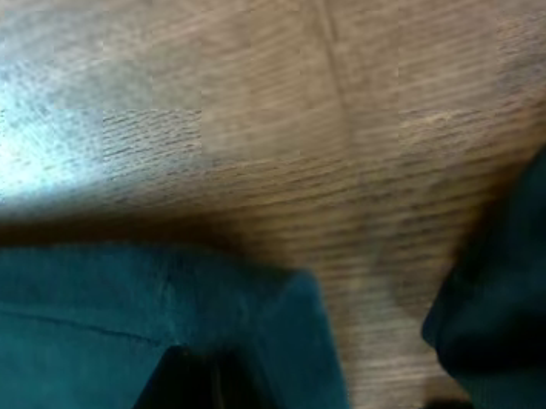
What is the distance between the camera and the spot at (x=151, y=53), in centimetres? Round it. Approx. 15cm.
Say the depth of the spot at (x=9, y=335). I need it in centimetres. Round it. Approx. 18cm.
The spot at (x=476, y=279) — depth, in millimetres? Approx. 133mm.
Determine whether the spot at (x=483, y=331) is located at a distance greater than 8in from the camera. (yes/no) No.
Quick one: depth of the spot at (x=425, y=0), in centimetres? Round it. Approx. 14cm.
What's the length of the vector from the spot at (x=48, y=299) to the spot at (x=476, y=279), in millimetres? Approx. 133mm.
